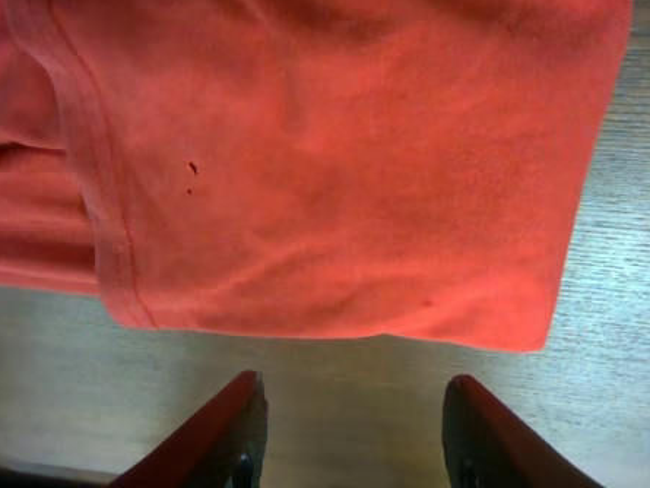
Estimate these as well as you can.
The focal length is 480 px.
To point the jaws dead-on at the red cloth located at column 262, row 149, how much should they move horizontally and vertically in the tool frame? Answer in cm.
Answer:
You'd move 3.4 cm left and 2.3 cm up.
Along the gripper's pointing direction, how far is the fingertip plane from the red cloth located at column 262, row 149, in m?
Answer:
Approx. 0.099 m.
